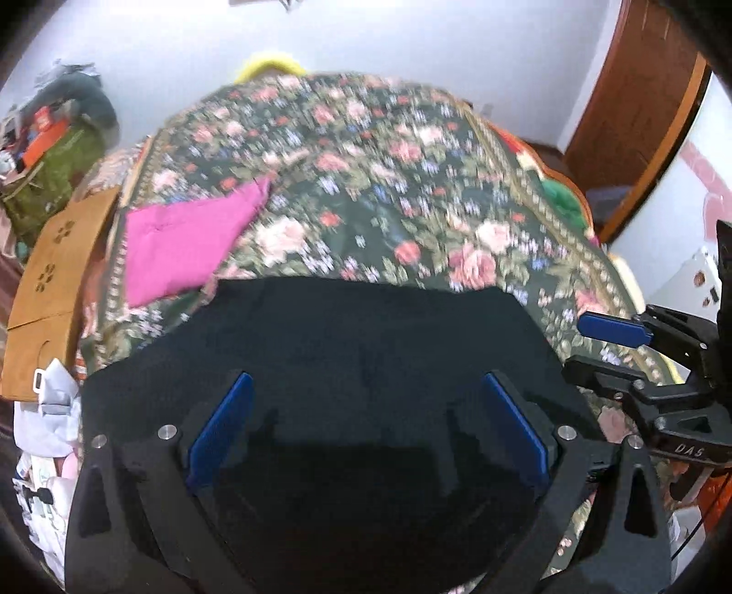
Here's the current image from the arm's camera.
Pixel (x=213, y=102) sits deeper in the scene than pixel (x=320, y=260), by 19.8 cm.
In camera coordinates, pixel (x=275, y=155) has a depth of 46.7 cm.
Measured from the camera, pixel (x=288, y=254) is 26.0 cm away.
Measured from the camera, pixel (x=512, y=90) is 125.3 cm away.
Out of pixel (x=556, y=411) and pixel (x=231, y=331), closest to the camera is pixel (x=556, y=411).
